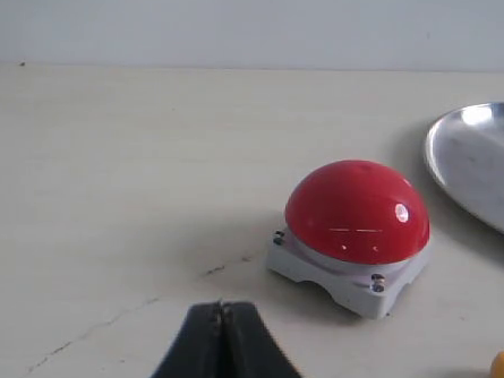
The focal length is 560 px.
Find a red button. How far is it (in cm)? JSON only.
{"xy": [357, 213], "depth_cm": 31.6}
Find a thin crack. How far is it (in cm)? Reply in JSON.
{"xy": [82, 336], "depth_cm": 34.3}
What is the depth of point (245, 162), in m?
0.510
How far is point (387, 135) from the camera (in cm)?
55.2
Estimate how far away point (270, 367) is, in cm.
8.8
